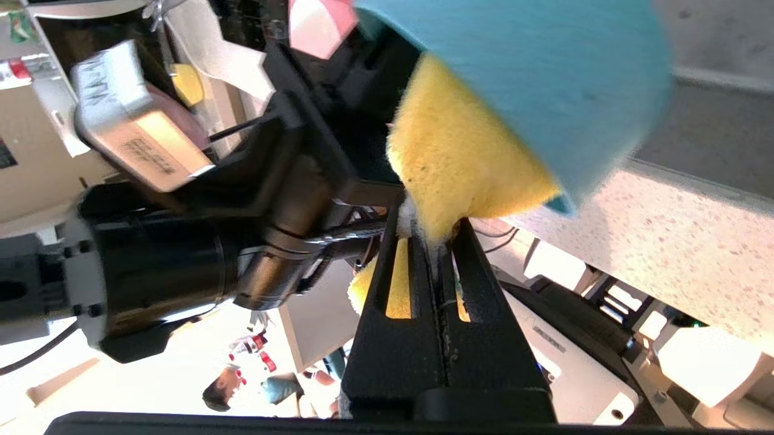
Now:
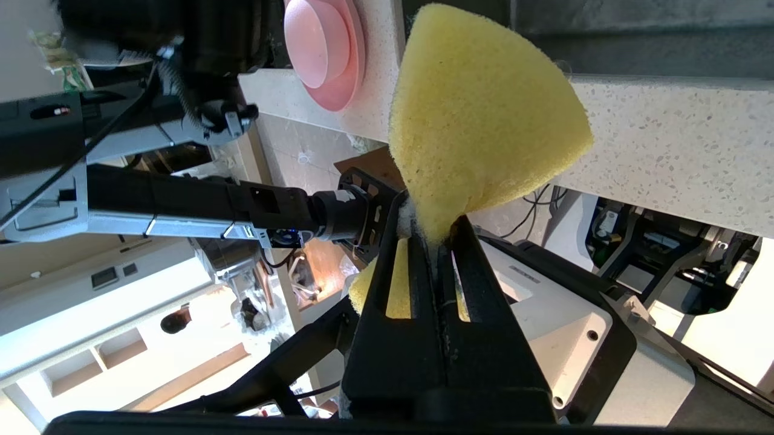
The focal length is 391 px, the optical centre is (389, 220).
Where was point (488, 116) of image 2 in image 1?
moved
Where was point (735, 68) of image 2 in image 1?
out of view
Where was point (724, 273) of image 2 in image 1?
hidden
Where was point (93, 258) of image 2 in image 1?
[57, 207]
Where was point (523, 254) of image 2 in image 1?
[544, 308]
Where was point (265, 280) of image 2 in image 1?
hidden
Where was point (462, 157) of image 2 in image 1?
moved
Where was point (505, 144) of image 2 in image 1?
moved
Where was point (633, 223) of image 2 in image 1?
hidden
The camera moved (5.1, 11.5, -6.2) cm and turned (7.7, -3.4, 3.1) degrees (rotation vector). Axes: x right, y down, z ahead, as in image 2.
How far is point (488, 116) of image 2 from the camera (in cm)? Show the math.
Match in image 1: it moved, so can't triangulate
Estimated depth ~ 10.7 cm
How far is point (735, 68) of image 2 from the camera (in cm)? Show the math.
Match in image 1: out of view, so can't triangulate
Estimated depth ~ 38.5 cm
